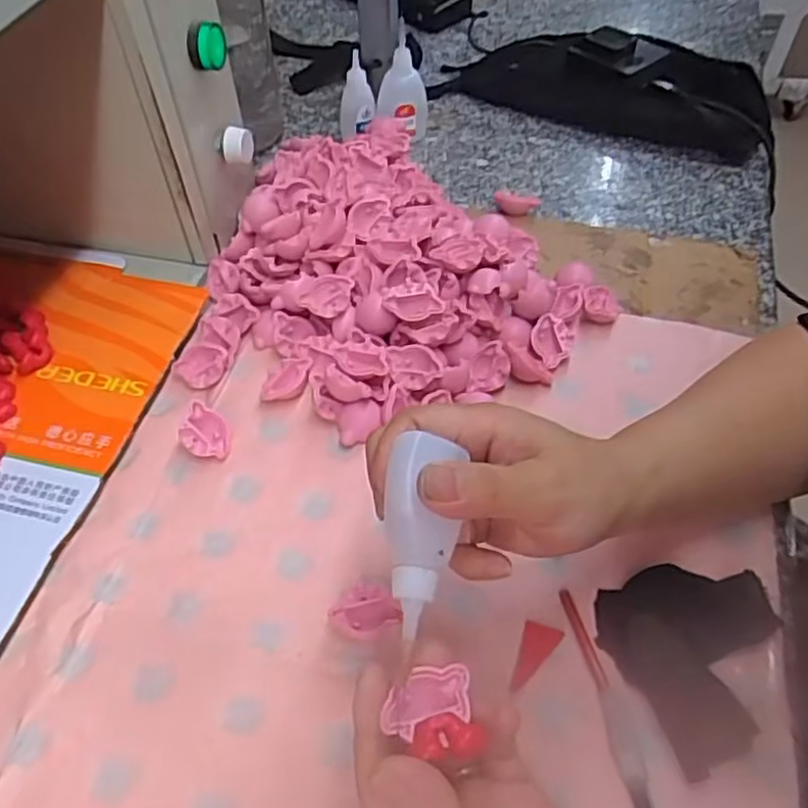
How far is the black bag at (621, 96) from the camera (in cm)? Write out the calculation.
Endpoints: (440, 68), (763, 140)
Physical span ≈ 32.1 cm
Span in pixels = √((763 − 440)² + (140 − 68)²) = 331 px
Focal length ≈ 710 px
Distance = focal length × physical span ÷ span in pixels = 710 × 32.1 ÷ 331 = 68.9 cm
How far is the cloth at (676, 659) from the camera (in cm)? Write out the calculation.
Endpoints: (687, 571), (688, 782)
Physical span ≈ 10.3 cm
Span in pixels = √((688 − 687)² + (782 − 571)²) = 211 px
Distance = focal length × physical span ÷ span in pixels = 710 × 10.3 ÷ 211 = 34.7 cm
